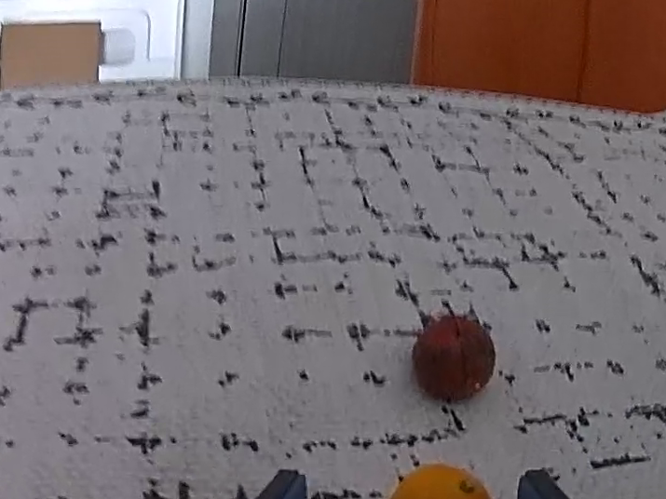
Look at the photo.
With col = int(2 * x / width), which index would the brown fruit at (451, 353) get, column 1 or column 0?
Answer: Column 1.
If you had to point to where the brown fruit at (451, 353) isn't, would you point right or left of centre?
Answer: Left.
